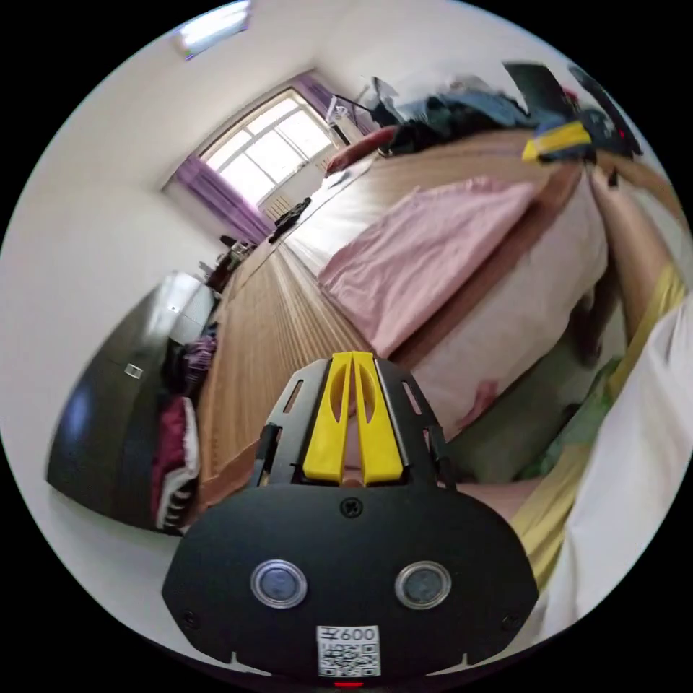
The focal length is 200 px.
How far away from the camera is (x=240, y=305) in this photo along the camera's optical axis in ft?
3.52

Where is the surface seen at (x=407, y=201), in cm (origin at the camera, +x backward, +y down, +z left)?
(-49.7, -45.7, -16.9)

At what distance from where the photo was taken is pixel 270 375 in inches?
20.17

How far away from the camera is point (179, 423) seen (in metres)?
0.58

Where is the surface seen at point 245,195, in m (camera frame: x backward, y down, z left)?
(-3.584, -3.759, 2.506)

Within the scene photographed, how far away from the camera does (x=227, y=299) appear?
4.972 ft

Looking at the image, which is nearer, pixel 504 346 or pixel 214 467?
pixel 504 346

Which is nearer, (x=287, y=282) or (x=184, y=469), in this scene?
(x=184, y=469)

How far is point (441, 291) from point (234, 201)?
5.33 metres

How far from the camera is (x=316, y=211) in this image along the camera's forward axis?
117.7 centimetres

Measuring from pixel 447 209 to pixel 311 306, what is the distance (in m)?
0.44

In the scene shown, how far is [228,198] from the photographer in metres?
3.32

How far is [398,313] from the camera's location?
1.103 feet

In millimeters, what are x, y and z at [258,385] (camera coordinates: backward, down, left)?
(-525, 84, 255)

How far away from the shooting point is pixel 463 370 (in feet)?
0.91

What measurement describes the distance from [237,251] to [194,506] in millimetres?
3210

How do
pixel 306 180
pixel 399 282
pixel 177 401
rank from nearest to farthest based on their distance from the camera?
pixel 399 282 → pixel 177 401 → pixel 306 180

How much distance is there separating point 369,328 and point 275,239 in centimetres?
163.3

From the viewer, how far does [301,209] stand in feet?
5.21

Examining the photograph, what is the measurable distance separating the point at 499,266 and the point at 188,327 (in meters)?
2.20

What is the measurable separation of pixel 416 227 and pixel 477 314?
0.27 metres

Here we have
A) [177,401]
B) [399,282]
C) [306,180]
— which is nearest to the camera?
[399,282]
